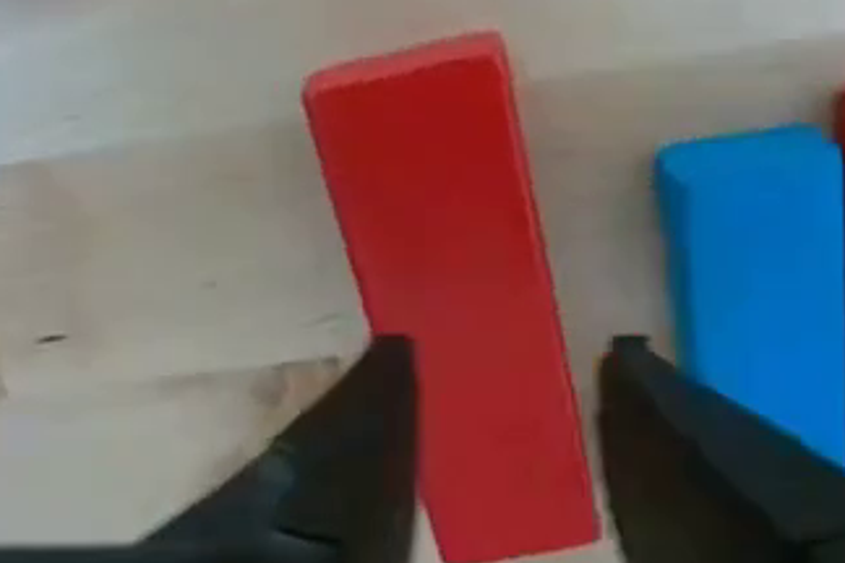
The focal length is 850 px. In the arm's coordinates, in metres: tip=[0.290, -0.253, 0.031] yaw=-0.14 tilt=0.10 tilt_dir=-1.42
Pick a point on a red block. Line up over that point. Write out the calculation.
Red block: at (447, 280)
Going straight down, the gripper lands at: (497, 301)
Error right in the picture: about -0.007 m
Error up in the picture: about 0.003 m
Picture right, in the arm's axes = (cos(yaw), sin(yaw)) = (cos(-0.14), sin(-0.14)) = (0.990, -0.140)
Picture up, in the arm's axes = (-sin(yaw), cos(yaw)) = (0.140, 0.990)
Move = error right * picture right + error up * picture up = -0.007 * (0.990, -0.140) + 0.003 * (0.140, 0.990) = (-0.007, 0.004) m
Goal = tip + move = (0.290, -0.253) + (-0.007, 0.004) = (0.283, -0.249) m
Length of the move = sqrt((-0.007)^2 + 0.004^2) = 0.008 m
Lined up before moving (within 0.02 m)? 0.008 < 0.02, so yes
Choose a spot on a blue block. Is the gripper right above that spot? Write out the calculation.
Blue block: at (757, 280)
Going straight down, the gripper lands at: (497, 301)
Error right in the picture: about 0.038 m
Error up in the picture: about 0.001 m
Picture right, in the arm's axes = (cos(yaw), sin(yaw)) = (cos(-0.14), sin(-0.14)) = (0.990, -0.140)
Picture up, in the arm's axes = (-sin(yaw), cos(yaw)) = (0.140, 0.990)
Move = error right * picture right + error up * picture up = 0.038 * (0.990, -0.140) + 0.001 * (0.140, 0.990) = (0.038, -0.004) m
Goal = tip + move = (0.290, -0.253) + (0.038, -0.004) = (0.328, -0.257) m
Length of the move = sqrt(0.038^2 + (-0.004)^2) = 0.038 m
Lined up (within 0.02 m)? 0.038 >= 0.02, so no
